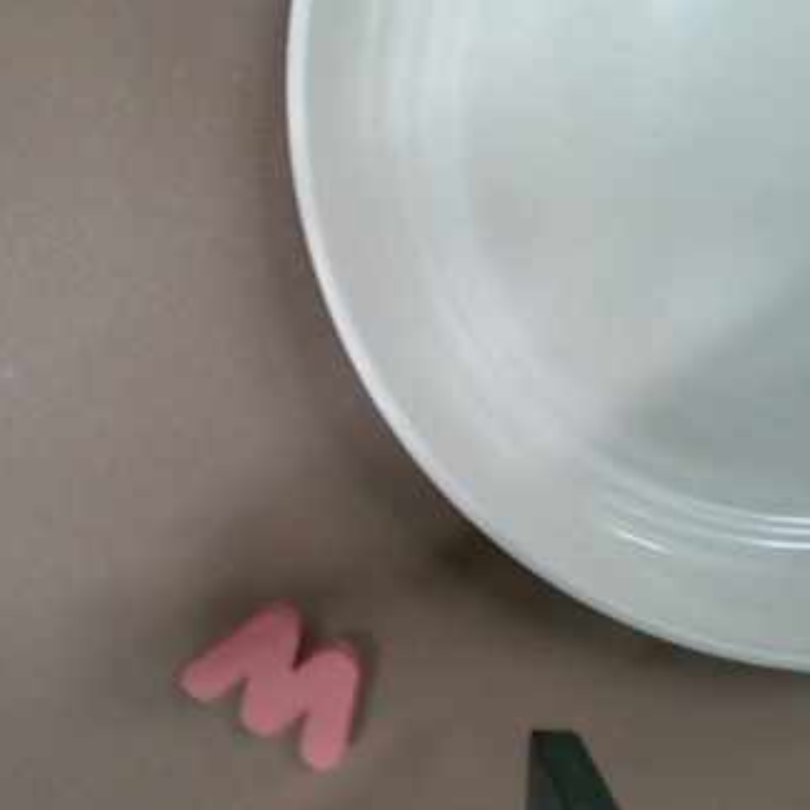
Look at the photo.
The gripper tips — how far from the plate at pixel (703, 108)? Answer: about 139 mm
